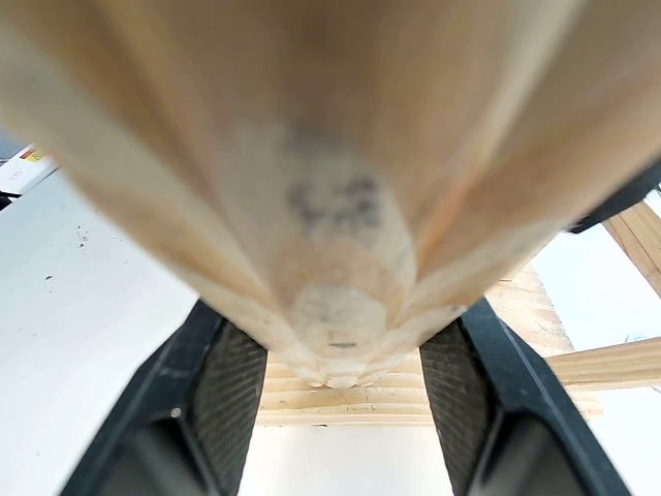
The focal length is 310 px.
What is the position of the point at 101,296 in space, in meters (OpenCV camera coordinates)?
(-0.163, 0.028, 0.216)

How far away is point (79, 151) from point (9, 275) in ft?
0.84

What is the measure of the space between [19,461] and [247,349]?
18.8cm

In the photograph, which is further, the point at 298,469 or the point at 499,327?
the point at 298,469

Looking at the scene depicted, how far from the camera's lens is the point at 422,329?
69 millimetres

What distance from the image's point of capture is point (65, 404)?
176 mm

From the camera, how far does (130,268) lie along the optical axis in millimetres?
232

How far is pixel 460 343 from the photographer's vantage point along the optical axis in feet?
0.21

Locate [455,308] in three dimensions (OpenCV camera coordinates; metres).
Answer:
(0.024, 0.011, 0.065)

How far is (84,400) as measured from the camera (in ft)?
0.59

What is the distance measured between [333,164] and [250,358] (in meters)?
0.05

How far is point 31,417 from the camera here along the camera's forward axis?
16.9 cm

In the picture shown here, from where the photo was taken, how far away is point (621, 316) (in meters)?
0.31

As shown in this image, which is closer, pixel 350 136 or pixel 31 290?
pixel 350 136

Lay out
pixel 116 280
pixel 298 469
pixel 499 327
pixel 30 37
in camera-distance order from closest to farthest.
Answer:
pixel 30 37 → pixel 499 327 → pixel 298 469 → pixel 116 280

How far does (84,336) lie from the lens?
0.20 meters

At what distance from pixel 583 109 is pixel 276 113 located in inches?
1.47

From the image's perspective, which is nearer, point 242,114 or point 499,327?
point 242,114

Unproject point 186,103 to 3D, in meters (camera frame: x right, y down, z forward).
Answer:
(-0.018, -0.018, 0.038)

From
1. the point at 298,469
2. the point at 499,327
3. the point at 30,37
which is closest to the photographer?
the point at 30,37

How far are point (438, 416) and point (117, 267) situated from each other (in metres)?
0.24

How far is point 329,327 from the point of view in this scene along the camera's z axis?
6.3 cm

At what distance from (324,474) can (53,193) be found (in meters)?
0.30
